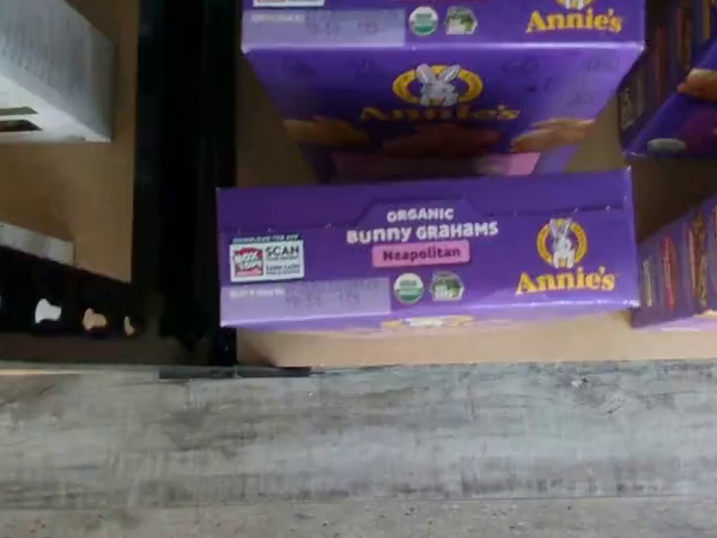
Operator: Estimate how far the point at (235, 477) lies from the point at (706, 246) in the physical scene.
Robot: about 34.4 cm
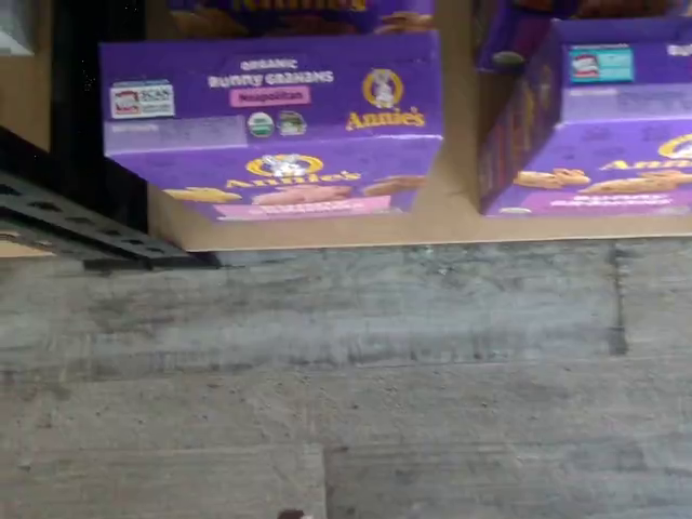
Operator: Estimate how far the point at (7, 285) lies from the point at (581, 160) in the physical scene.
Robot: about 45.6 cm
